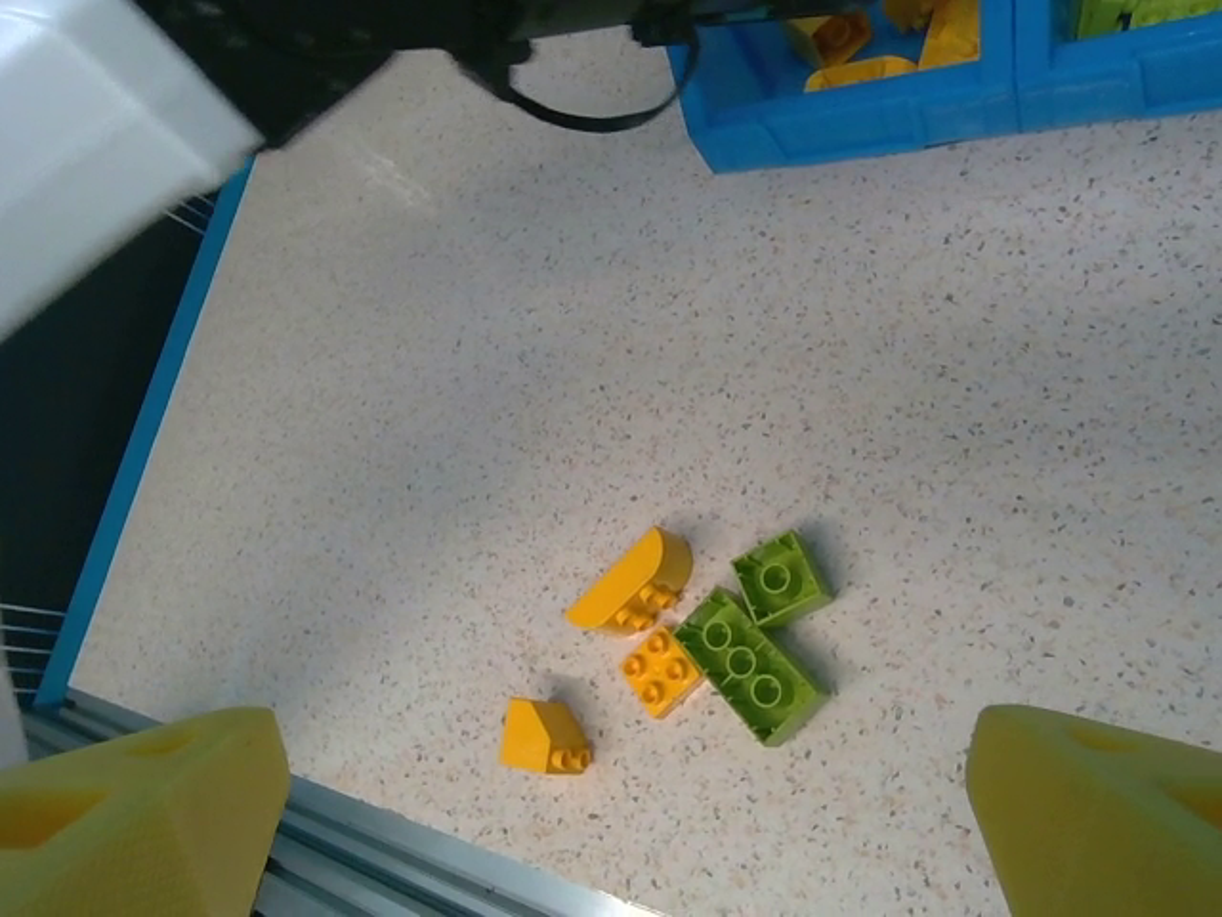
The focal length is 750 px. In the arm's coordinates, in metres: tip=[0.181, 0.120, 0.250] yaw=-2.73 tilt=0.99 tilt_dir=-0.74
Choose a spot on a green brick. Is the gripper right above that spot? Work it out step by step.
Green brick: at (753, 673)
Spot straight below the gripper: (955, 772)
Error right in the image ≈ -0.071 m
Error up in the image ≈ 0.041 m
Image right, in the arm's axes = (cos(yaw), sin(yaw)) = (cos(-2.73), sin(-2.73)) = (-0.916, -0.400)
Image up, in the arm's axes = (-sin(yaw), cos(yaw)) = (0.400, -0.916)
Move = error right × image right + error up × image up = -0.071 × (-0.916, -0.400) + 0.041 × (0.400, -0.916) = (0.081, -0.009) m
Goal = tip + move = (0.181, 0.120) + (0.081, -0.009) = (0.262, 0.111) m
Length of the move = √(0.081² + (-0.009)²) = 0.081 m
Lined up (within 0.02 m)? 0.081 ≥ 0.02, so no
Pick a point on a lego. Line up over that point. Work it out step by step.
Lego: at (646, 581)
Spot straight below the gripper: (955, 772)
Error right in the image ≈ -0.114 m
Error up in the image ≈ 0.084 m
Image right, in the arm's axes = (cos(yaw), sin(yaw)) = (cos(-2.73), sin(-2.73)) = (-0.916, -0.400)
Image up, in the arm's axes = (-sin(yaw), cos(yaw)) = (0.400, -0.916)
Move = error right × image right + error up × image up = -0.114 × (-0.916, -0.400) + 0.084 × (0.400, -0.916) = (0.138, -0.031) m
Goal = tip + move = (0.181, 0.120) + (0.138, -0.031) = (0.319, 0.089) m
Length of the move = √(0.138² + (-0.031)²) = 0.141 m
Lined up already (within 0.02 m)? 0.141 ≥ 0.02, so no
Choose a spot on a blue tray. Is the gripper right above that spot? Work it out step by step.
Blue tray: at (753, 119)
Spot straight below the gripper: (955, 772)
Error right in the image ≈ -0.033 m
Error up in the image ≈ 0.298 m
Image right, in the arm's axes = (cos(yaw), sin(yaw)) = (cos(-2.73), sin(-2.73)) = (-0.916, -0.400)
Image up, in the arm's axes = (-sin(yaw), cos(yaw)) = (0.400, -0.916)
Move = error right × image right + error up × image up = -0.033 × (-0.916, -0.400) + 0.298 × (0.400, -0.916) = (0.149, -0.260) m
Goal = tip + move = (0.181, 0.120) + (0.149, -0.260) = (0.330, -0.140) m
Length of the move = √(0.149² + (-0.260)²) = 0.300 m
Lined up (within 0.02 m)? 0.300 ≥ 0.02, so no
